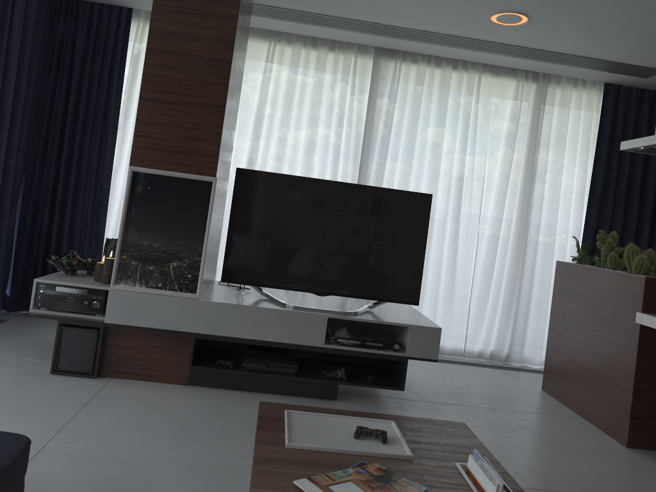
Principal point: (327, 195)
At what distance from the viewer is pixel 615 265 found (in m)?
3.62

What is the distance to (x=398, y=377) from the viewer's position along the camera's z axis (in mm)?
3423

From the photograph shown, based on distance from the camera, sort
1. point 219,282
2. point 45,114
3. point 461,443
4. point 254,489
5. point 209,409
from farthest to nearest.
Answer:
point 45,114, point 219,282, point 209,409, point 461,443, point 254,489

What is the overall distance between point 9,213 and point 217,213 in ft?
6.32

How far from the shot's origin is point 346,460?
5.62 feet

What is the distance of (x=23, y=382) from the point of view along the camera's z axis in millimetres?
2952

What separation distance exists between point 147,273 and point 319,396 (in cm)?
122

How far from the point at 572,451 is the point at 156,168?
2.75m

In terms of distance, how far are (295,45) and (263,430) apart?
11.9 ft

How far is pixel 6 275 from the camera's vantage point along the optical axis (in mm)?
4445

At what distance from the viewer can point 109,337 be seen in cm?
321

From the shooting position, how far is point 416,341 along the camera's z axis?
3.31m

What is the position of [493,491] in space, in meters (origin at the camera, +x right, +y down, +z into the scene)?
(0.46, 0.82, 1.57)

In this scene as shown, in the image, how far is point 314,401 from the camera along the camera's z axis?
128 inches

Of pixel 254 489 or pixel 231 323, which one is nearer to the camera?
pixel 254 489

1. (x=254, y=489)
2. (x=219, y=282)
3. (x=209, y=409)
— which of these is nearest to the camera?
(x=254, y=489)

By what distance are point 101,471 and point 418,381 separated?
2.38 m

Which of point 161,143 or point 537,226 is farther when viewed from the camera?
point 537,226

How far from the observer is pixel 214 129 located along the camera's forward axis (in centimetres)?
329

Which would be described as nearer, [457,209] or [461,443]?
[461,443]

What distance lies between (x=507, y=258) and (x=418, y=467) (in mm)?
3502

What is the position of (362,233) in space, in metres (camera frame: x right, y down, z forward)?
(0.21, 0.24, 3.51)

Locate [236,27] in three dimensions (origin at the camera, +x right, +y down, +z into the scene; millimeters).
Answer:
(-539, -987, 3321)
